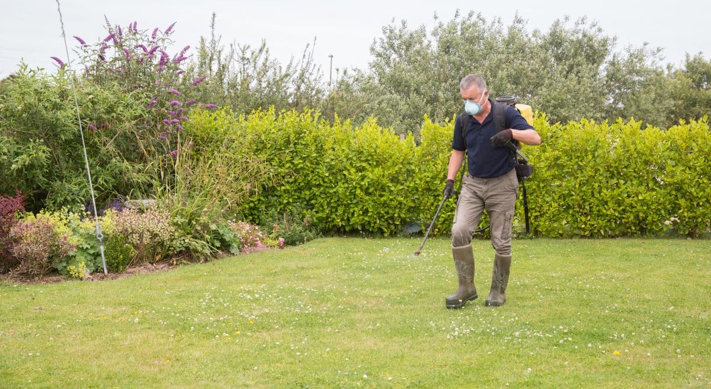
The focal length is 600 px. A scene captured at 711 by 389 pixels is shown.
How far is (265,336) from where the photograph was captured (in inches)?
197

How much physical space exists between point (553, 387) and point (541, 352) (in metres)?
0.65

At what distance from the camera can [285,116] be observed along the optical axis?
10781 millimetres

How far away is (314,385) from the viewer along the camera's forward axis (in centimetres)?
394

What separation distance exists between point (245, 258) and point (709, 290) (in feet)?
18.7

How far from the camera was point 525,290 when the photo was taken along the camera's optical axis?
652 cm

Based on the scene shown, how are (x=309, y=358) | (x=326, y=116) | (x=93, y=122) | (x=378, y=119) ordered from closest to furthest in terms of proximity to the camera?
(x=309, y=358)
(x=93, y=122)
(x=326, y=116)
(x=378, y=119)

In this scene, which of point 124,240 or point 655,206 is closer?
point 124,240

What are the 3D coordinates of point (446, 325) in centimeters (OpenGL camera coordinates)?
(78, -113, -518)

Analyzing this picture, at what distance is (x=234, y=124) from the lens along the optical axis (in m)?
10.5

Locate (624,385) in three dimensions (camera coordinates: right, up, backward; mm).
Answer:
(1733, -1228, -3883)

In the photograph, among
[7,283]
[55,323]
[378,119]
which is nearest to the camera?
[55,323]

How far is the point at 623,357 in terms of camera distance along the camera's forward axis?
436cm

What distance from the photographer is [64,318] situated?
5.54 metres

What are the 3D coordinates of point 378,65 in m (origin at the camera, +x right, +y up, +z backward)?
(0.94, 5.20, -24.30)

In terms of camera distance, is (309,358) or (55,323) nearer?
(309,358)

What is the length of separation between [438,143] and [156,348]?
6721 mm

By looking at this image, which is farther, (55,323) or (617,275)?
(617,275)

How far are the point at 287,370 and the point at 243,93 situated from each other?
10968mm

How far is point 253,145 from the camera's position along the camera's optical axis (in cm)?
1034

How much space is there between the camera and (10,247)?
23.6ft

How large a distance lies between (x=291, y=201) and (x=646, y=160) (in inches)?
235

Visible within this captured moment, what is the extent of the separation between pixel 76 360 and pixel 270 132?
257 inches
